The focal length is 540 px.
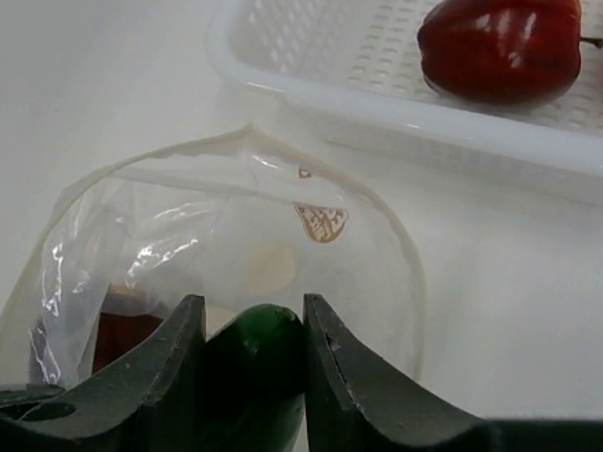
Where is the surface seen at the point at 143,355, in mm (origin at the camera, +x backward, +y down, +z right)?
(-98, 24, -29)

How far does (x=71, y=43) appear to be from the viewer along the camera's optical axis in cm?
45.4

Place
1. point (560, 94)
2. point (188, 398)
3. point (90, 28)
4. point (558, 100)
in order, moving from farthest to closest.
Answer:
point (90, 28), point (558, 100), point (560, 94), point (188, 398)

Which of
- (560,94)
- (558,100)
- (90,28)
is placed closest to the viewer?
(560,94)

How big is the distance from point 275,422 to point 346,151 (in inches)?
9.97

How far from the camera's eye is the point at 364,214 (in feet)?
1.047

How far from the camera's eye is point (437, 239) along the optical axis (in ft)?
1.065

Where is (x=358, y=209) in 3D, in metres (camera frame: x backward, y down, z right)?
(-0.321, -0.010, 0.033)

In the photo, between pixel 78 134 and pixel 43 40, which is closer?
pixel 78 134

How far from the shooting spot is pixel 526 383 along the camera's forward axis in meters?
0.284

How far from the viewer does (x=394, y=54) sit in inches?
14.98

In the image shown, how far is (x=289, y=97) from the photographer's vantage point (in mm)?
262

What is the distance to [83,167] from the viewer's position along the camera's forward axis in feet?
1.296

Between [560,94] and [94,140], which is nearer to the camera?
[560,94]

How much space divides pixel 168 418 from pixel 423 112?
20.0 cm

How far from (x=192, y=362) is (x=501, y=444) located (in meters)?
0.070

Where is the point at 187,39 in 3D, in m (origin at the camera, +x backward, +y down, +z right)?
(-0.430, -0.149, -0.092)

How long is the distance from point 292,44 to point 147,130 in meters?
0.128

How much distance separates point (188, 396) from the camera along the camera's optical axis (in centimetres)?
8.7

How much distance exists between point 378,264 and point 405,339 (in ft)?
0.143

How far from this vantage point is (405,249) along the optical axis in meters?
0.319

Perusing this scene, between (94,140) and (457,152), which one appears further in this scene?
(94,140)

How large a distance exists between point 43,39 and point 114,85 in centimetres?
10.1
